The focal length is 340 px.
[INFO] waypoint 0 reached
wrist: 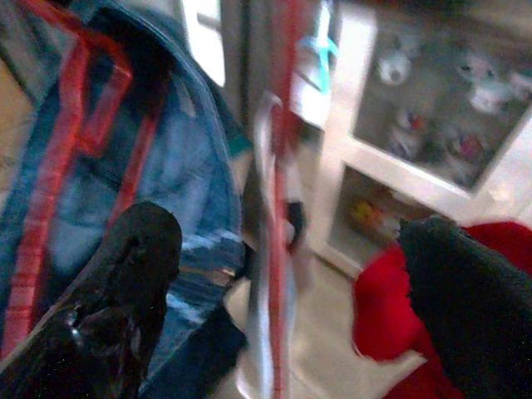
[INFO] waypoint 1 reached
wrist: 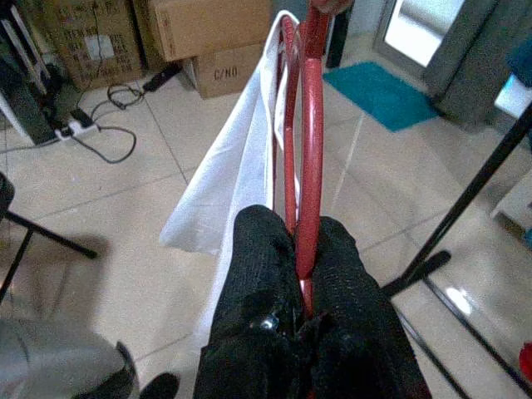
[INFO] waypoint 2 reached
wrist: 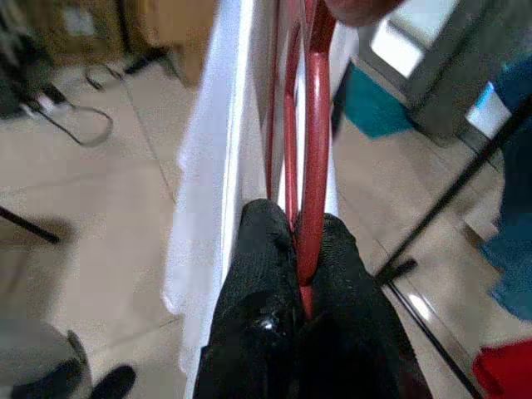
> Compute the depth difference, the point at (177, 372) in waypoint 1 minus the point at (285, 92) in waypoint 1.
Compared with the point at (285, 92) in waypoint 1, the point at (177, 372) in waypoint 1 is farther from the lens by 647 mm.
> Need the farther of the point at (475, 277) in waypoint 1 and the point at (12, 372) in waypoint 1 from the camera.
Checking the point at (475, 277) in waypoint 1 against the point at (12, 372) in waypoint 1, the farther from the camera turns out to be the point at (475, 277) in waypoint 1.
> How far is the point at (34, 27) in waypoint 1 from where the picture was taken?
The range from the camera to the point at (34, 27) in waypoint 1 is 1271 mm.
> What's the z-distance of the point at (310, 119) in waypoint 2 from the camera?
The point at (310, 119) in waypoint 2 appears at a camera distance of 62 mm.
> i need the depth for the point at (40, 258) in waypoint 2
The camera sees the point at (40, 258) in waypoint 2 at a depth of 873 mm.
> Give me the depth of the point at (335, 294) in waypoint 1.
The camera's distance to the point at (335, 294) in waypoint 1 comes out to 65 mm.
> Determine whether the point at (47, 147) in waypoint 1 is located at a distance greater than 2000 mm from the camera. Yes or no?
no
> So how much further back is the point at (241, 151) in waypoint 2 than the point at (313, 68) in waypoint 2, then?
The point at (241, 151) in waypoint 2 is farther from the camera than the point at (313, 68) in waypoint 2 by 44 mm.
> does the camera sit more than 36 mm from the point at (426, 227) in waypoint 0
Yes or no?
yes
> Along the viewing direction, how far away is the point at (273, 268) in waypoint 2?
As far as I can tell, the point at (273, 268) in waypoint 2 is 63 mm from the camera.
